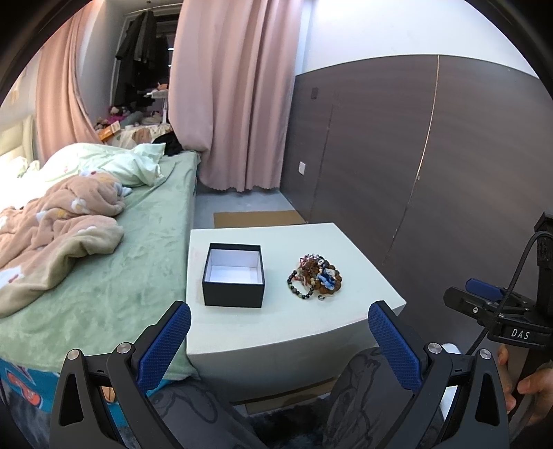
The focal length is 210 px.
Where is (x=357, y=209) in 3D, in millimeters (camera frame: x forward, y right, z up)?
(1060, 417, 161)

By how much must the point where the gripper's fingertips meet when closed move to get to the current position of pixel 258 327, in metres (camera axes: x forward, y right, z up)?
(0.201, -0.032, -0.111)

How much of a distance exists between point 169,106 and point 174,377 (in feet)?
5.516

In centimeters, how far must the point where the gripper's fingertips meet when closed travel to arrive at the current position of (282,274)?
32.8

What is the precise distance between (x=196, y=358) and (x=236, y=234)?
35.0 cm

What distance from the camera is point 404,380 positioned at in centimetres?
6.1

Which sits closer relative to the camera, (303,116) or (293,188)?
(303,116)

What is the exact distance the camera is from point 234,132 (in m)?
1.603

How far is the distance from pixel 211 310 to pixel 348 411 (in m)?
0.297

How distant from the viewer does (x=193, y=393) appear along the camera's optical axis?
0.236m

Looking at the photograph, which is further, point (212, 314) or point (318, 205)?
point (318, 205)

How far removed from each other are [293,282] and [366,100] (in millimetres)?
1002

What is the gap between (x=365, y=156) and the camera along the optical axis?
0.952 meters

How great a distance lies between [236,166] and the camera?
1.764 m

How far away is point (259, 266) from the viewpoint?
41.6 centimetres

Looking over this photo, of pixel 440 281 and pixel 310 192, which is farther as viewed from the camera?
pixel 310 192

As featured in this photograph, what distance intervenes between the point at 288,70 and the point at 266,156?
841 mm

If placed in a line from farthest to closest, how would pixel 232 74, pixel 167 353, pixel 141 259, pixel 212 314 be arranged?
1. pixel 232 74
2. pixel 141 259
3. pixel 212 314
4. pixel 167 353

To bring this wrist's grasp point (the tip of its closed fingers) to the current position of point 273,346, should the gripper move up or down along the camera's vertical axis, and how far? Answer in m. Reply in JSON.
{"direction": "down", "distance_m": 0.137}

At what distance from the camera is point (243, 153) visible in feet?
5.545

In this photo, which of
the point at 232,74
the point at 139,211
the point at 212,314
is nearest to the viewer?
the point at 212,314

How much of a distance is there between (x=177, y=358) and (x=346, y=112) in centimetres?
131.7

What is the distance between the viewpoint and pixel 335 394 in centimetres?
31.8

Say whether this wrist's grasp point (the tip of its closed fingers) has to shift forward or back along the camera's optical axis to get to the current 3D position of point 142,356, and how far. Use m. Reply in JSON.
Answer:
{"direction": "back", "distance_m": 0.071}

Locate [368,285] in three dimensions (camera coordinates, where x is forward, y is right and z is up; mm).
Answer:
(447, 206, -104)

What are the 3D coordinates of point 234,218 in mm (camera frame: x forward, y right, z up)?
(1570, -325, 161)

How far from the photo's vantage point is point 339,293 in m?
0.421
